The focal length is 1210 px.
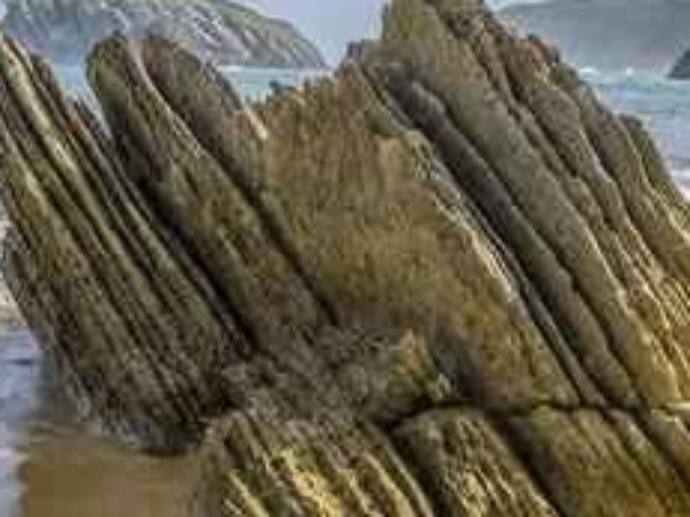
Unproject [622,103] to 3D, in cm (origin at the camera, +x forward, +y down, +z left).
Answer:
(6705, -860, -1540)

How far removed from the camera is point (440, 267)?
7.22 m

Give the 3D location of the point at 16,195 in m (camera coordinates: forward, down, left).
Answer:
(10.47, -0.53, 2.81)

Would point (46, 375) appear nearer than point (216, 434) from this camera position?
No

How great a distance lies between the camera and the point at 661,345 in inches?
266

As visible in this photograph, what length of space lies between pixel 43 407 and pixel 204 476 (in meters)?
4.48

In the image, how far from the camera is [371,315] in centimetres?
820

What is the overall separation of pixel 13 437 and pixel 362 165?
13.6 feet

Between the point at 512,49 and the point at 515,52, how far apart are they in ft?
0.11

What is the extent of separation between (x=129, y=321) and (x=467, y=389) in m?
3.79

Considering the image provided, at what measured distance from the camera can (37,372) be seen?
12176 millimetres

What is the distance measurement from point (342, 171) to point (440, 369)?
5.67 ft

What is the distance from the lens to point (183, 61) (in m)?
10.9

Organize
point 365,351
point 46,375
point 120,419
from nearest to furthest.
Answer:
point 365,351, point 120,419, point 46,375

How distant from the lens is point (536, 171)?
738cm

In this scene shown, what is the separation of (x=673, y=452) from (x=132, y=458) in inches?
181

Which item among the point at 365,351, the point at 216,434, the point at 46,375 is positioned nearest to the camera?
the point at 216,434

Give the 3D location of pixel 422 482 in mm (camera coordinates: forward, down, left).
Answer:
(6493, 1207, -419)

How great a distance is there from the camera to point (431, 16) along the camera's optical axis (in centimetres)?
810

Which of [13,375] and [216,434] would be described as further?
[13,375]

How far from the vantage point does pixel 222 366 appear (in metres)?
9.49

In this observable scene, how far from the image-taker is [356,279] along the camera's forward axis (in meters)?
8.32

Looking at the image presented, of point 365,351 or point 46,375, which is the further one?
point 46,375
